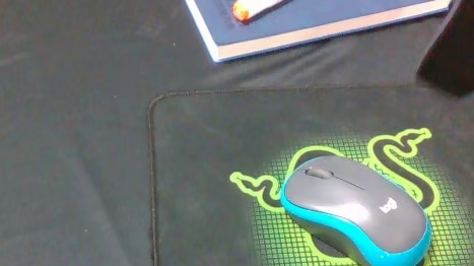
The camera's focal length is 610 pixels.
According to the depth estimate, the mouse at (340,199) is 14.5 inches from the camera.
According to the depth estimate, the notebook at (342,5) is 19.6 inches from the camera.
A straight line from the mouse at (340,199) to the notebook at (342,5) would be 8.2 inches long.
